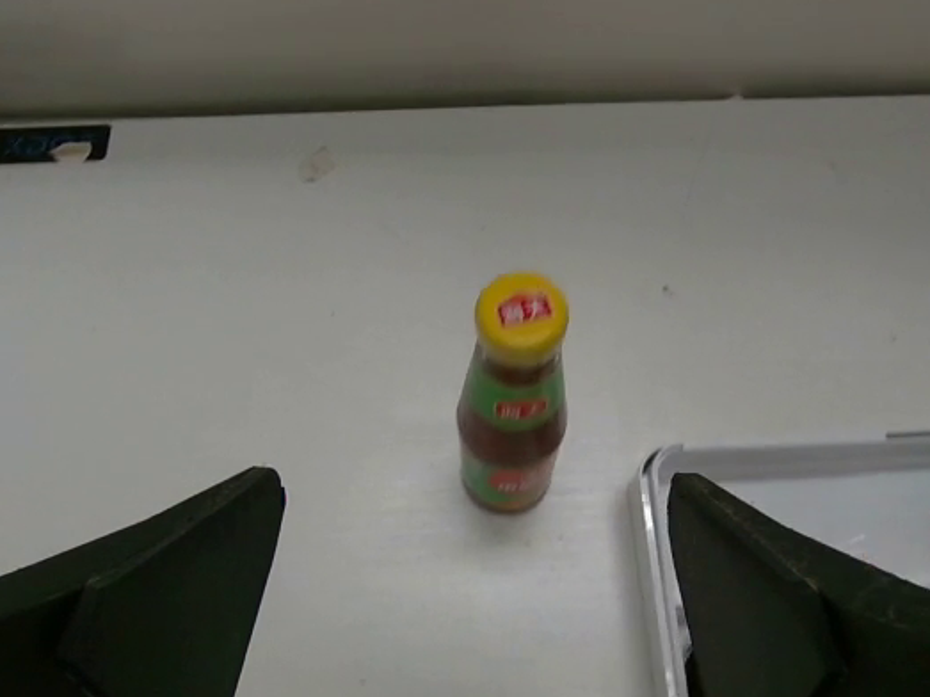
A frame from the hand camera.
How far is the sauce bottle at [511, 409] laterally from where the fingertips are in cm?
right by 1.1 centimetres
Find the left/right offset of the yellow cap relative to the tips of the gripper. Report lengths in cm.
right by 1.4 centimetres
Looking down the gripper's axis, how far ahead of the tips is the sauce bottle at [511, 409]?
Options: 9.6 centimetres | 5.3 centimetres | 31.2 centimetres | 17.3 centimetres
9.6 centimetres
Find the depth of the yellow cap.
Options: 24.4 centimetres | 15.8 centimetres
24.4 centimetres
